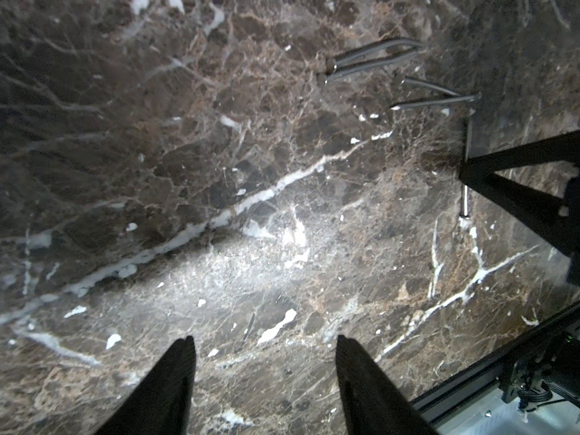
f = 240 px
How much further away from here is the surface at (519, 34) than the surface at (348, 384)?
(A) 48 in (B) 10 in (C) 5 in (D) 22 in
Answer:
(C) 5 in
Compute the depth of the surface at (248, 230) in camera coordinates.
(A) 9 in (B) 5 in
Answer:
(B) 5 in
I want to know how far the surface at (421, 129) is from the camera.
(A) 7 in (B) 4 in
Answer:
(A) 7 in
Say the depth of the surface at (61, 279).
(A) 9 in (B) 6 in (C) 4 in (D) 15 in
Answer:
(C) 4 in
Guess how far the surface at (364, 252) is from the lens.
(A) 33 in (B) 7 in (C) 15 in
Answer:
(B) 7 in
Straight-line distance, the surface at (194, 210) to the surface at (421, 129)?
(A) 20 in (B) 3 in (C) 6 in (D) 11 in
Answer:
(C) 6 in
Is distance camera to the surface at (194, 210) smaller than 2 in?
(A) No (B) Yes
Answer:
(A) No
I'm wondering how far the surface at (519, 34) is from the surface at (364, 252).
(A) 8 in (B) 15 in
Answer:
(A) 8 in
